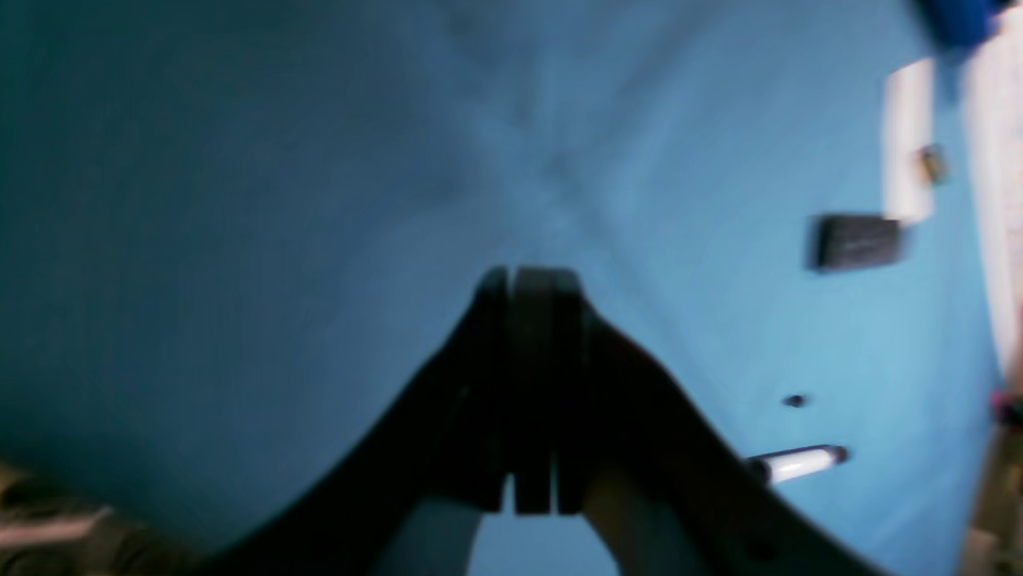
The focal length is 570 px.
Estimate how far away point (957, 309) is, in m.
0.689
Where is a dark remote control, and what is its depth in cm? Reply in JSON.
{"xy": [860, 240], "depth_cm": 44.0}
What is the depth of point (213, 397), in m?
0.150
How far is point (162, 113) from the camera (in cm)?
13.4
